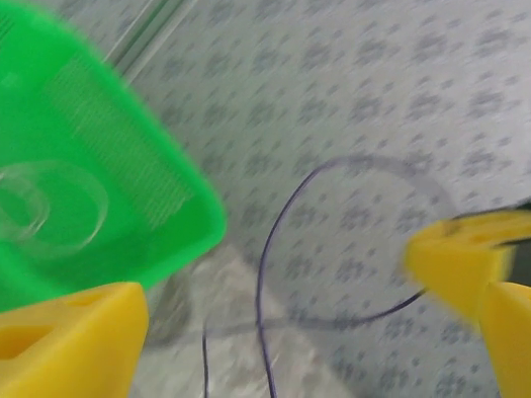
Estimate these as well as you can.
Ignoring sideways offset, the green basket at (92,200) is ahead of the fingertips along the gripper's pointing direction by 321 mm.
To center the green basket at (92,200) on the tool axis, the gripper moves 256 mm left and 174 mm down.
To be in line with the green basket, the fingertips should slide 256 mm left.
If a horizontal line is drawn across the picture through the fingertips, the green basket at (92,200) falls above it.
